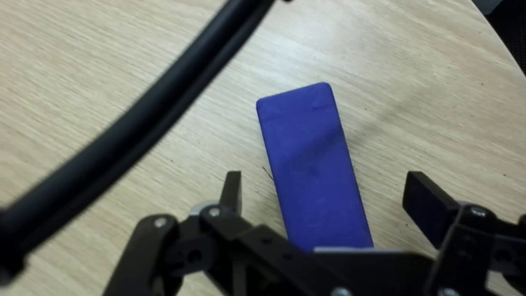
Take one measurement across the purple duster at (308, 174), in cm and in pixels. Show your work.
Physical size ~ 4.8 cm
Edges: (274, 184), (351, 163)
Apparent size = sqrt((351 - 274)**2 + (184 - 163)**2) = 80 px
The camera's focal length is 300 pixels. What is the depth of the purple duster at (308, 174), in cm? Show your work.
Distance = focal length * physical size / apparent size = 300 * 4.8 / 80 = 18.0 cm
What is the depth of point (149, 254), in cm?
9.1
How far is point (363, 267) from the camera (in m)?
0.089
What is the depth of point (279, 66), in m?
0.217
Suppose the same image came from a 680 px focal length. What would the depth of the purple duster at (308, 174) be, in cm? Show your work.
Distance = focal length * physical size / apparent size = 680 * 4.8 / 80 = 40.8 cm
